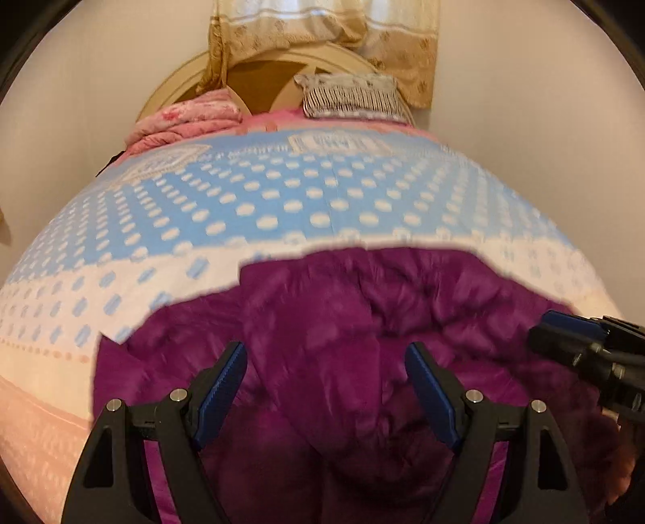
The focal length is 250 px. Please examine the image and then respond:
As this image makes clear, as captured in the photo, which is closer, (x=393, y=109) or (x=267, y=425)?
(x=267, y=425)

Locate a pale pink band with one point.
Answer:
(35, 435)

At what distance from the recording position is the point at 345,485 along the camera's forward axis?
4.17 inches

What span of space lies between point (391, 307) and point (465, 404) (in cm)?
11.8

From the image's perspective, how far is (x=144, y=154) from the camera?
0.698m

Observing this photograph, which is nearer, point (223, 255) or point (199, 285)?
point (199, 285)

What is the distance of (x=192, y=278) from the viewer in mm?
242

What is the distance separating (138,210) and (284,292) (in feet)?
1.313

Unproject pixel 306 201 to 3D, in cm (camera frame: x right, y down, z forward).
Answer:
(-2.8, -11.7, 37.2)

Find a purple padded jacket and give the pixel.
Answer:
[354,322]

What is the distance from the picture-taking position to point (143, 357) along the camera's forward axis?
0.133 m

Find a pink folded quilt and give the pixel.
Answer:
(189,117)

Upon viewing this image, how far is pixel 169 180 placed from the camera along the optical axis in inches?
18.45

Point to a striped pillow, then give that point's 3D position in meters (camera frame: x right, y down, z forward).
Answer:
[350, 96], at (0.134, -0.912, 1.009)

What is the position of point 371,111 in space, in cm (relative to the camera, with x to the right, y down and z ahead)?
(23.9, -83.3, 103.0)

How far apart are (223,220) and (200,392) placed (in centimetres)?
30.2

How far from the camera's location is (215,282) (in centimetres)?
24.0

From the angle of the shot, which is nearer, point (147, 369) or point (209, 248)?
point (147, 369)

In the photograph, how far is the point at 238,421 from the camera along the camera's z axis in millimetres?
127

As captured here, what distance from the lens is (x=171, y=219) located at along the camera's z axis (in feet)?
1.098

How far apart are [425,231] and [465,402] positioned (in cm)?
30.3
